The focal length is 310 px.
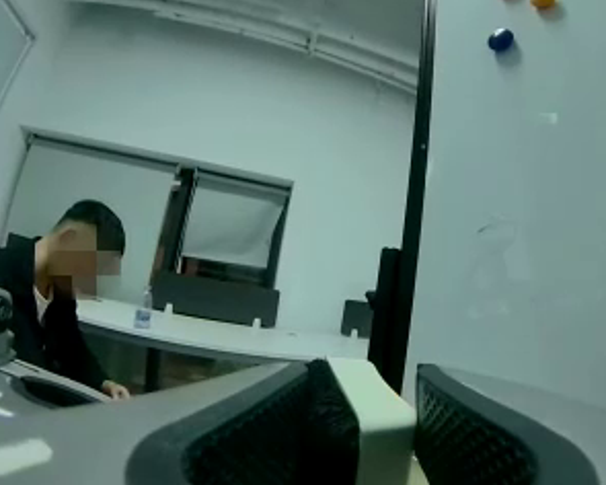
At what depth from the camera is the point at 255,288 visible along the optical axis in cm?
204.3

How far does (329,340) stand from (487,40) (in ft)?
6.346

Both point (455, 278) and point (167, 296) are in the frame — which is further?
point (167, 296)

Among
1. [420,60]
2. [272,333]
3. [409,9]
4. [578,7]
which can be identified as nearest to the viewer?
[578,7]

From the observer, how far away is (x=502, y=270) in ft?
0.735

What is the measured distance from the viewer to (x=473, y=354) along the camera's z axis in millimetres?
230

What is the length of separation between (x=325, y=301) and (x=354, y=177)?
0.942 metres

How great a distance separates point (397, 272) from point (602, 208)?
7.74 inches

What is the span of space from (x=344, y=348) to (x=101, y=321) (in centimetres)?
129.0

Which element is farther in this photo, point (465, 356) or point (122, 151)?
point (122, 151)

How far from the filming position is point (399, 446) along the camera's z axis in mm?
84

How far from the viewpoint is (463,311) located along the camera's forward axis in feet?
0.804

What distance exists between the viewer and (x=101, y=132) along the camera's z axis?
6.786 ft

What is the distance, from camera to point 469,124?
27.1cm

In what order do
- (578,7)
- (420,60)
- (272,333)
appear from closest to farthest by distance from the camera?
(578,7)
(420,60)
(272,333)

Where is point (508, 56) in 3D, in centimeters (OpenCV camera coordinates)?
(20.7, -19.5, 24.4)

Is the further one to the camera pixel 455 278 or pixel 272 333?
pixel 272 333

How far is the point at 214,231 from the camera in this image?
236.3cm

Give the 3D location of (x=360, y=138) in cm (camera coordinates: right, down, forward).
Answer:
(43.1, -81.0, 229.9)

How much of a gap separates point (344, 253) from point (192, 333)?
1166 mm

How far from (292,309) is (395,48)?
2.088 meters

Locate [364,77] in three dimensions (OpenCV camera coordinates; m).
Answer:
(0.470, -1.366, 2.314)

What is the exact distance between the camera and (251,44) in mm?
2198
